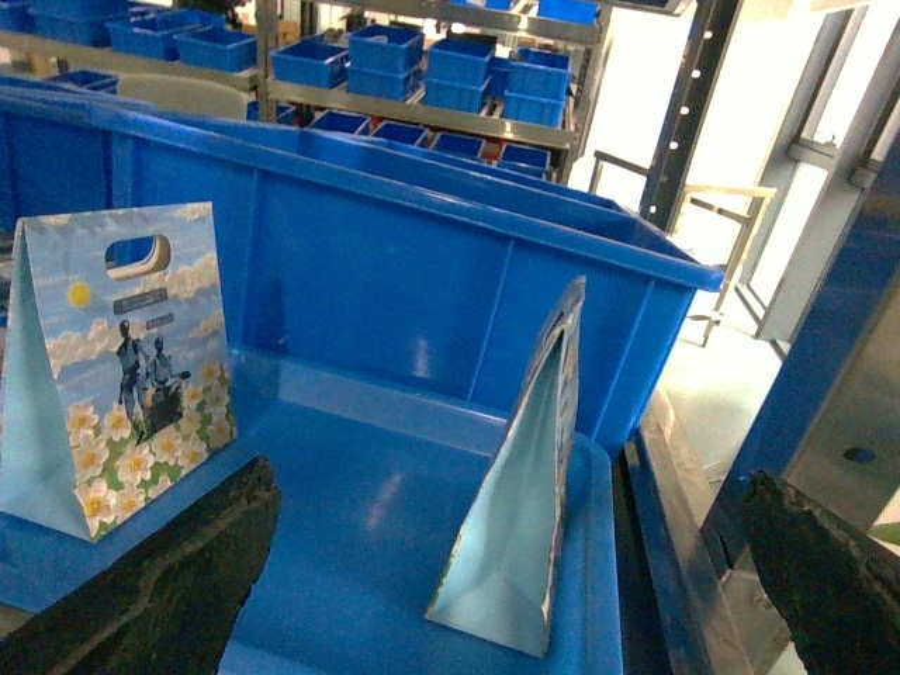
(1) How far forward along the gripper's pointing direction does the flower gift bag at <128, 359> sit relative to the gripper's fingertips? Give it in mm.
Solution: The fingertips would draw even with the flower gift bag at <128, 359> after a forward move of 168 mm.
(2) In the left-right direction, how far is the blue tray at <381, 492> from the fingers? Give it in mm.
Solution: Relative to the jaws, the side-to-side position of the blue tray at <381, 492> is 61 mm to the left.
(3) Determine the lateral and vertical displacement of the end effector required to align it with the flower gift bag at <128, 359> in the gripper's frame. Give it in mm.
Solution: The alignment correction needed for the flower gift bag at <128, 359> in the gripper frame is 182 mm to the left and 80 mm down.
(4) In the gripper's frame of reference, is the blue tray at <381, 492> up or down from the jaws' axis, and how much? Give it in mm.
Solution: In the end effector's frame, the vertical correction needed to align with the blue tray at <381, 492> is 189 mm down.
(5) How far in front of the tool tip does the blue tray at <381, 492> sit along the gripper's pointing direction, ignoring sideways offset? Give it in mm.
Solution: In the gripper's forward direction, the gap from the tips to the blue tray at <381, 492> measures 186 mm.
